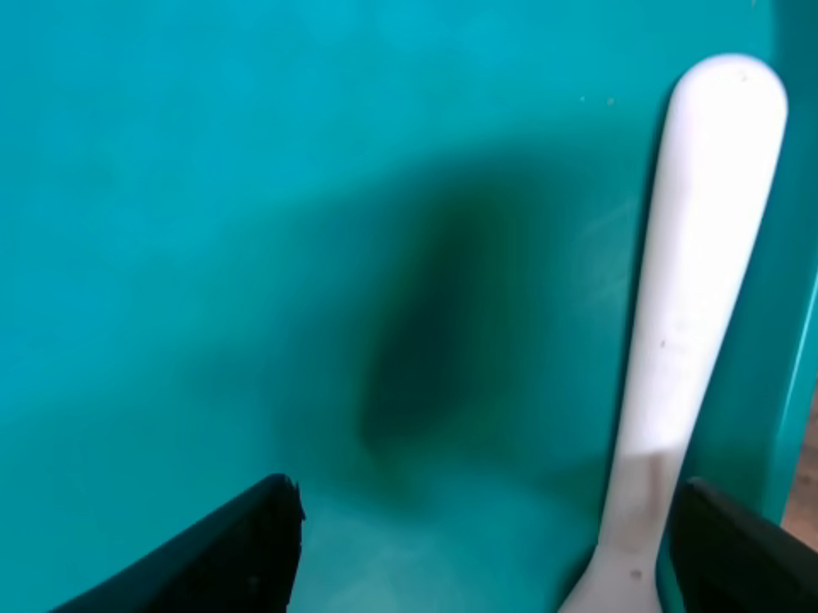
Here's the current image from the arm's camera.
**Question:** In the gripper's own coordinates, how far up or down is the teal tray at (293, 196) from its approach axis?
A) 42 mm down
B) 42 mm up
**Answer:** B

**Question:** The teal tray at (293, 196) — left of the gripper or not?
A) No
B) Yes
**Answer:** B

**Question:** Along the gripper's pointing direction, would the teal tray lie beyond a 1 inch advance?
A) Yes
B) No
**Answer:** A

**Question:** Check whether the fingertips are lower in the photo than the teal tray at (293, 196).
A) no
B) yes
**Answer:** B

